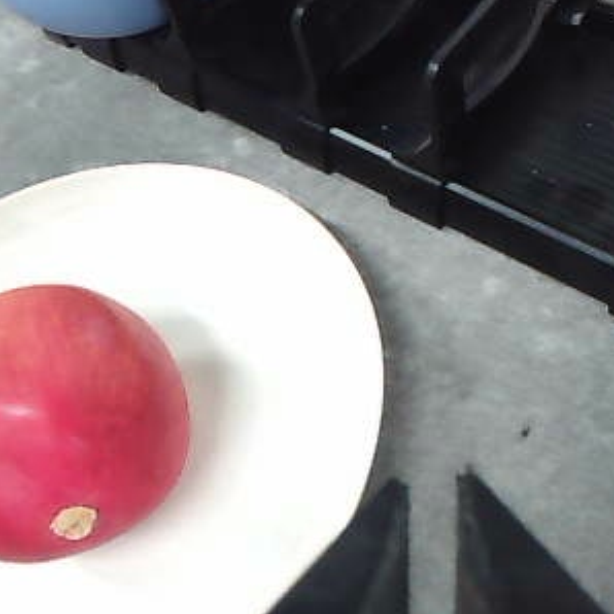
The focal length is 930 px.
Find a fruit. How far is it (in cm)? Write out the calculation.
Position in the image: (44, 421)
Endpoints: (11, 290), (76, 550)
Apparent size = √((76 − 11)² + (550 − 290)²) = 268 px
Actual size ≈ 7.4 cm
Depth = focal length × actual size ÷ apparent size = 930 × 7.4 ÷ 268 = 25.7 cm
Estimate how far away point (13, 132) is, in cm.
40.1
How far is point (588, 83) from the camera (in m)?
0.361
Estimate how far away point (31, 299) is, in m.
0.263
